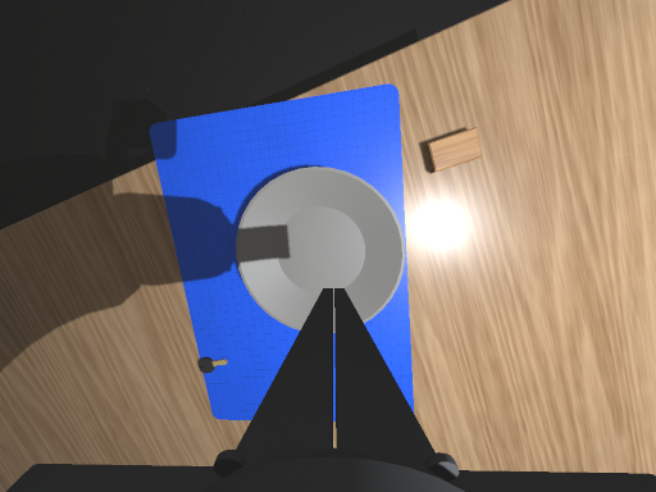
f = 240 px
- the block seen at <454, 150> distance from the spot at pixel <26, 442>: 0.761m.
- the spot at pixel <181, 340>-to-spot at pixel <26, 442> depth gap: 0.075m.
- front-most of the key seen at <209, 364>, the plate seen at <319, 244>: The plate.
- distance between the key seen at <209, 364> and the plate seen at <319, 244>: 0.222m.
- the block seen at <454, 150> or the spot at pixel <45, 253> farther away: The spot at pixel <45, 253>.
- deeper of the spot at pixel <240, 323> and the spot at pixel <320, 163>: The spot at pixel <240, 323>.
- the spot at pixel <183, 460> camera range: 0.362m.
- Distance (the spot at pixel <320, 163>, the spot at pixel <181, 340>): 0.292m.
